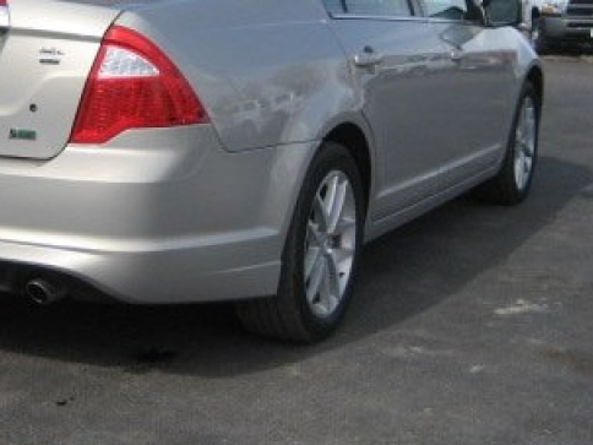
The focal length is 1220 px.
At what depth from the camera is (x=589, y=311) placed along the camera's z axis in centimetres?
540

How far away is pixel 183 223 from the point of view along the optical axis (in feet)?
12.9

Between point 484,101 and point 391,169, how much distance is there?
144cm

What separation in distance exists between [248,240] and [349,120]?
0.84 metres

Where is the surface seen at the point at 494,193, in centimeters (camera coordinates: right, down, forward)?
(117, -18, 744)

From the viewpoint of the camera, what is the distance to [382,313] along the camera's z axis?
5226 millimetres

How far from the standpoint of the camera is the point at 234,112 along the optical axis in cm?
403

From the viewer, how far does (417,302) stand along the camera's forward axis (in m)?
5.42

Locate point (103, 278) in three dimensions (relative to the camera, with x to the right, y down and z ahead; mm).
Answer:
(-608, 179, 3822)

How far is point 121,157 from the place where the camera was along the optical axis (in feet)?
12.4

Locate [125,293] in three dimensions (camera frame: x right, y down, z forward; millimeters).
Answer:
(-546, 228, 3886)

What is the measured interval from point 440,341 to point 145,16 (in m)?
1.86

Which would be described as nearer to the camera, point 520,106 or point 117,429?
point 117,429

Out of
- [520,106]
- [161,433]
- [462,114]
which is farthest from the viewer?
[520,106]

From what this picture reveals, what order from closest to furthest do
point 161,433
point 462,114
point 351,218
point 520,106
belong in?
point 161,433
point 351,218
point 462,114
point 520,106

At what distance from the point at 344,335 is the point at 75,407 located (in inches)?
51.0

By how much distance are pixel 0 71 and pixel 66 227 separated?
1.81 ft

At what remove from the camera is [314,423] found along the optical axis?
13.1 ft

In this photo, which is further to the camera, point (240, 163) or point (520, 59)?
point (520, 59)

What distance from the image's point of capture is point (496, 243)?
661cm

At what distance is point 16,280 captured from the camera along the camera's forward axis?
12.7 feet

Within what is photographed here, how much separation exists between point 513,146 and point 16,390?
4.04 metres
